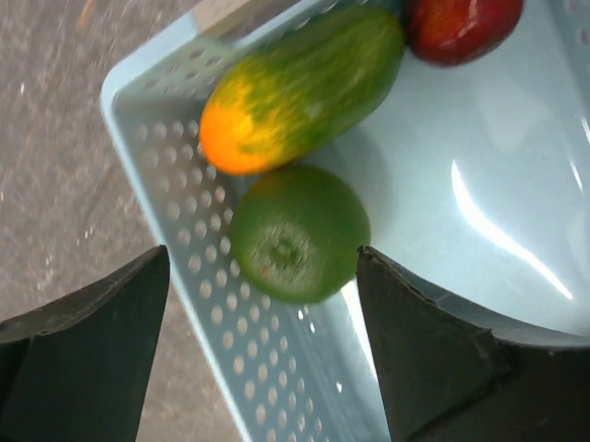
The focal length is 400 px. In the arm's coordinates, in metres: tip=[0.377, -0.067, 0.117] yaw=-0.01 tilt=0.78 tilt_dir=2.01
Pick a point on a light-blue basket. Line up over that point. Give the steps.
Light-blue basket: pixel (467, 170)
Spot straight below the gripper: (301, 223)
Gap right in the image ≈ 0.074 m
Gap up in the image ≈ 0.024 m
Image right, in the arm's axes = (cos(yaw), sin(yaw)) = (cos(-0.01), sin(-0.01)) = (1.000, -0.010)
Image up, in the arm's axes = (-sin(yaw), cos(yaw)) = (0.010, 1.000)
Move = gap right × image right + gap up × image up = 0.074 × (1.000, -0.010) + 0.024 × (0.010, 1.000) = (0.074, 0.023) m
Goal = tip + move = (0.377, -0.067) + (0.074, 0.023) = (0.451, -0.044) m
Distance to move = √(0.074² + 0.023²) = 0.077 m
Lined up before moving (within 0.02 m)? 0.077 ≥ 0.02, so no
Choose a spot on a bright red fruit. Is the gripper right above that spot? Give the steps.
Bright red fruit: pixel (463, 9)
Spot straight below the gripper: (301, 223)
Gap right in the image ≈ 0.064 m
Gap up in the image ≈ 0.094 m
Image right, in the arm's axes = (cos(yaw), sin(yaw)) = (cos(-0.01), sin(-0.01)) = (1.000, -0.010)
Image up, in the arm's axes = (-sin(yaw), cos(yaw)) = (0.010, 1.000)
Move = gap right × image right + gap up × image up = 0.064 × (1.000, -0.010) + 0.094 × (0.010, 1.000) = (0.065, 0.093) m
Goal = tip + move = (0.377, -0.067) + (0.065, 0.093) = (0.442, 0.026) m
Distance to move = √(0.065² + 0.093²) = 0.113 m
Lined up (within 0.02 m)? 0.113 ≥ 0.02, so no
